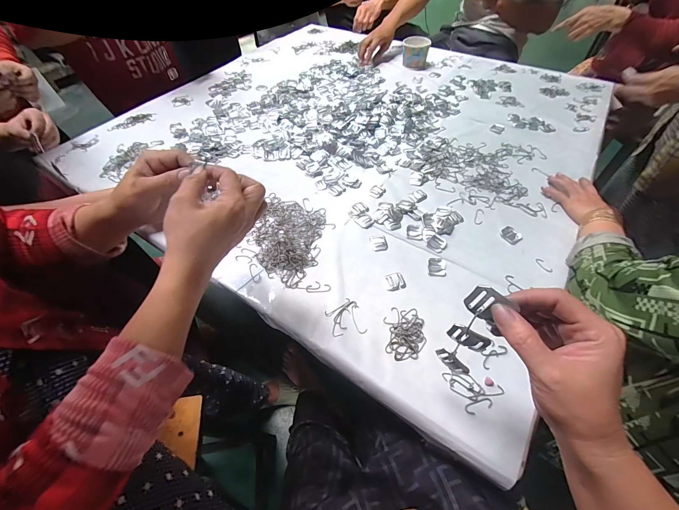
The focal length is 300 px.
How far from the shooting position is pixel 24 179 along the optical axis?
1.995 feet

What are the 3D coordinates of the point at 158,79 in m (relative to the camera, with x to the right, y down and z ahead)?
(-0.657, -0.639, 1.083)

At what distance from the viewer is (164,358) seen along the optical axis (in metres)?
0.242

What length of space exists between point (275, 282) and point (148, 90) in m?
1.036

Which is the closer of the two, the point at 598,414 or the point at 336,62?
the point at 598,414

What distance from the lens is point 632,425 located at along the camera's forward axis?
1.223 ft

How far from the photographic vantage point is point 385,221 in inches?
23.57

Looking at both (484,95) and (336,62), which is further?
(336,62)

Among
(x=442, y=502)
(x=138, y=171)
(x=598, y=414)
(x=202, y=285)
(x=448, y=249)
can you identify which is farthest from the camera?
(x=448, y=249)

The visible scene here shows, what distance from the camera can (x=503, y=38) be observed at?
3.984 feet

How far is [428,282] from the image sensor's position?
1.673 ft

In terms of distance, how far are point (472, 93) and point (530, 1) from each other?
64.3cm

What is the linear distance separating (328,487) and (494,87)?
113.3 centimetres

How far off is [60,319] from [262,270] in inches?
11.19

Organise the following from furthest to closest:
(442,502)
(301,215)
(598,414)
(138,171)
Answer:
(301,215) → (442,502) → (138,171) → (598,414)

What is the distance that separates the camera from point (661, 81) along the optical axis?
54.7 centimetres

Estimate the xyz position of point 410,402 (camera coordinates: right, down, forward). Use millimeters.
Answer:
(97, 199, 403)

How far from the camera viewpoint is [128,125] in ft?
2.942

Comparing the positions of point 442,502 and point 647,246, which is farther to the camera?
point 647,246

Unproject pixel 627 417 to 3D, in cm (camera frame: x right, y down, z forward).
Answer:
(36.7, 20.7, 37.9)

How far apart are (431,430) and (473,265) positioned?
0.282 m

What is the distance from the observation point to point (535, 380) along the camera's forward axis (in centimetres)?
21.0

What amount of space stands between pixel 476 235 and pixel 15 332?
2.190 ft
